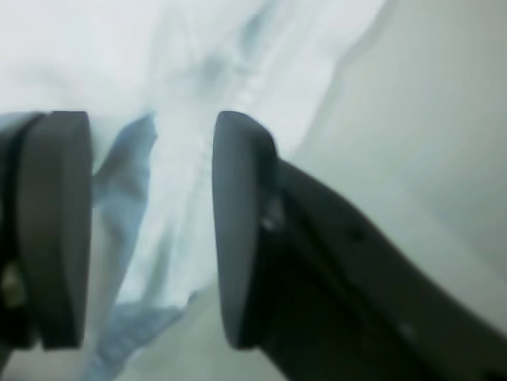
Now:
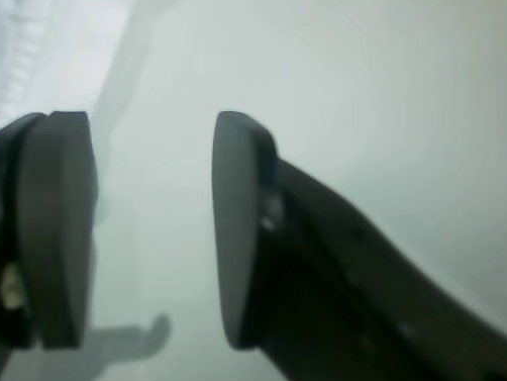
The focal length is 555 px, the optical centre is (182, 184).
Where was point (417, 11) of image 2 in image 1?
out of view
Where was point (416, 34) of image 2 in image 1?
out of view
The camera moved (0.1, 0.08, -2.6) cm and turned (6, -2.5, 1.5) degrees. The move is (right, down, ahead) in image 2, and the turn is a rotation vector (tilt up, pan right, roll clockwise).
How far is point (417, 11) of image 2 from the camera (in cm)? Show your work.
Same point in image 1: out of view, so can't triangulate
Estimated depth ≈ 21.7 cm
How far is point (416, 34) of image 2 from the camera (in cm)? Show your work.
Same point in image 1: out of view, so can't triangulate
Estimated depth ≈ 21.9 cm
